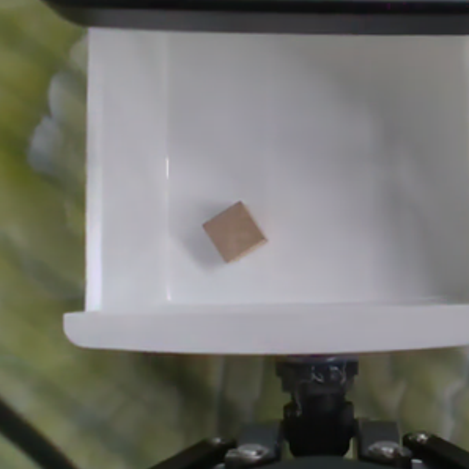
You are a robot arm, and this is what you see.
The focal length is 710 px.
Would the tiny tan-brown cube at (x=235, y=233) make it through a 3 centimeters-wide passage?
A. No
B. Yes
B.

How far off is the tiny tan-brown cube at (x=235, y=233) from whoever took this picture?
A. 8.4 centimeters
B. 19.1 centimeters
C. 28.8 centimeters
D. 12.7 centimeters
C.

